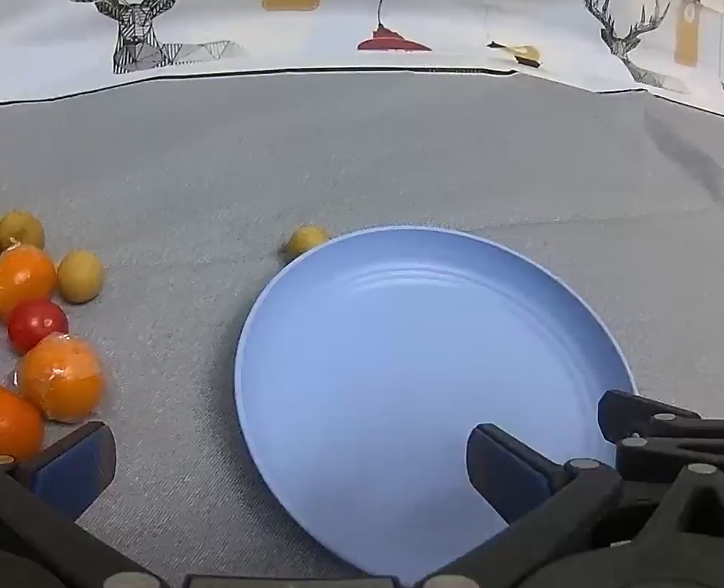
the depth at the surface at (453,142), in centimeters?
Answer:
42.1 cm.
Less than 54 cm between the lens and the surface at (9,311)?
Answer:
Yes.
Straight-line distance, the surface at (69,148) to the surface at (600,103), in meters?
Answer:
0.511 m.
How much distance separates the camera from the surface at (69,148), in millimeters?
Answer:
342 mm.
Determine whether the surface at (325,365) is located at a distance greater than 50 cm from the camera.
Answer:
No.
